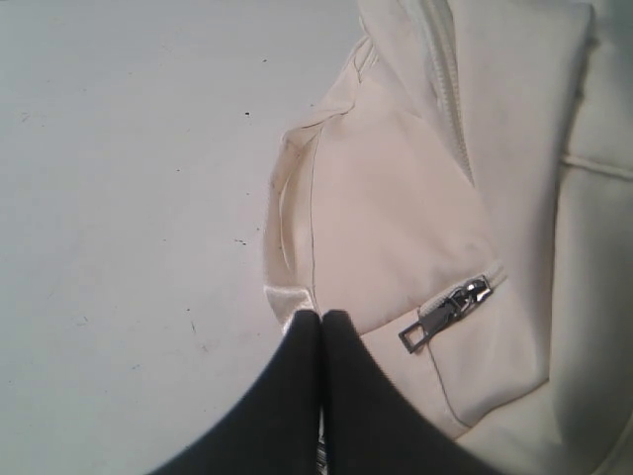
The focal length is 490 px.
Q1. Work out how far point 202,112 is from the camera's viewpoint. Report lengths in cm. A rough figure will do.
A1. 44

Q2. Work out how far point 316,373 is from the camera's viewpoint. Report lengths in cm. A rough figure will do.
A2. 9

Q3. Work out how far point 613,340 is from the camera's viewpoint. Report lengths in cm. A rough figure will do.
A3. 13

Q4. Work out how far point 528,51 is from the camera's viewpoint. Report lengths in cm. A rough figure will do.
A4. 13

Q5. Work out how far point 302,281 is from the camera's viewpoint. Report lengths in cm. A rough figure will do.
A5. 27

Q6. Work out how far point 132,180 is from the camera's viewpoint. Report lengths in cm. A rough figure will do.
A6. 37

